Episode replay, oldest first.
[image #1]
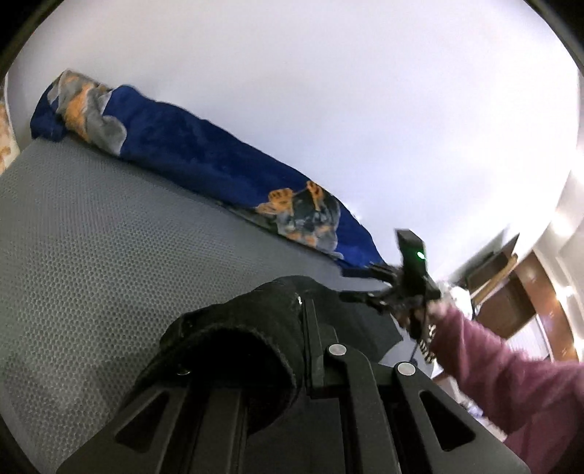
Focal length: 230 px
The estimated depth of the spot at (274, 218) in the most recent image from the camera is 40.8 centimetres.
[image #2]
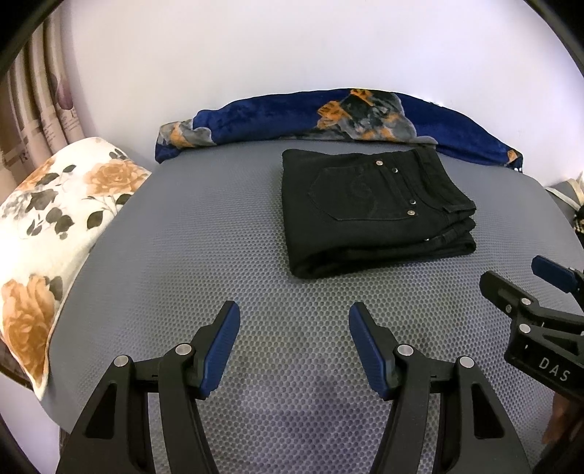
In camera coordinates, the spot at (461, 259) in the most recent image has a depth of 19.1 centimetres.
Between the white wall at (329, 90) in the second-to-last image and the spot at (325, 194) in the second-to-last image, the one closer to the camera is the white wall at (329, 90) in the second-to-last image.
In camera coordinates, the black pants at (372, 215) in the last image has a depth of 22.1 centimetres.
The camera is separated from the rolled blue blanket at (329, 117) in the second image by 41.5 centimetres.
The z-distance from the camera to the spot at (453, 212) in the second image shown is 21.9 centimetres.
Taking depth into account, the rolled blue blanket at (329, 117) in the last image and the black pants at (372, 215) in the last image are 31.0 centimetres apart.
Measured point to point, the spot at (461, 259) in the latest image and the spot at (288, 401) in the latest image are 21.4 centimetres apart.
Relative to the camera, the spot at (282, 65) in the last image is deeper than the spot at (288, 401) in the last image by 30.3 centimetres.
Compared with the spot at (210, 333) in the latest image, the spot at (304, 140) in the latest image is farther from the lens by 38.3 centimetres.
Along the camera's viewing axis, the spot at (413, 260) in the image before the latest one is 29.2 centimetres out.
